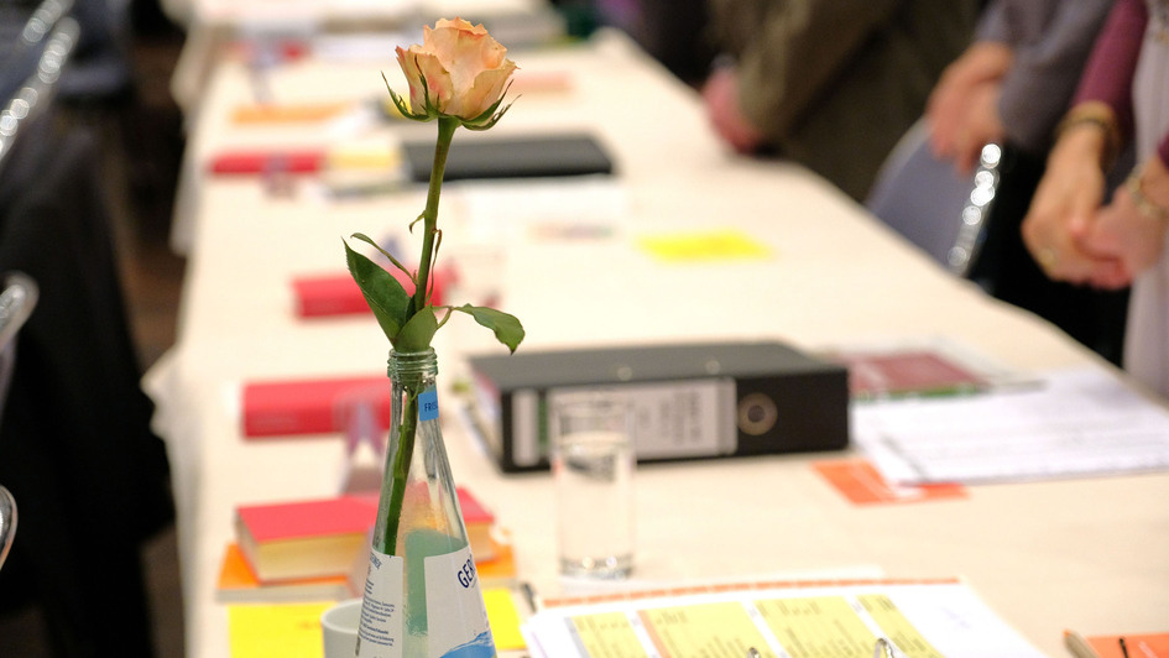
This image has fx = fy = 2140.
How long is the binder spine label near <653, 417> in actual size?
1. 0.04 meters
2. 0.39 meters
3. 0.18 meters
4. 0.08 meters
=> 3
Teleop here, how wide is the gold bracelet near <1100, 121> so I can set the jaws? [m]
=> 0.07 meters.
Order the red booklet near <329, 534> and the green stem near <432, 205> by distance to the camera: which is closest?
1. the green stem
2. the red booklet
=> 1
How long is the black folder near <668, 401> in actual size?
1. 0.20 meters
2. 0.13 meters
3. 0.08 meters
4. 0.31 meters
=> 4
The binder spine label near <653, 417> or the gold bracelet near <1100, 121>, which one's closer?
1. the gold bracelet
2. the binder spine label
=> 2
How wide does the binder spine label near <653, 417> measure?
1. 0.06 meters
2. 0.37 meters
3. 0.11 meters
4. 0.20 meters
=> 1
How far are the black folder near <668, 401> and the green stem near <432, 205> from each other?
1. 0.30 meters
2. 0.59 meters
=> 2
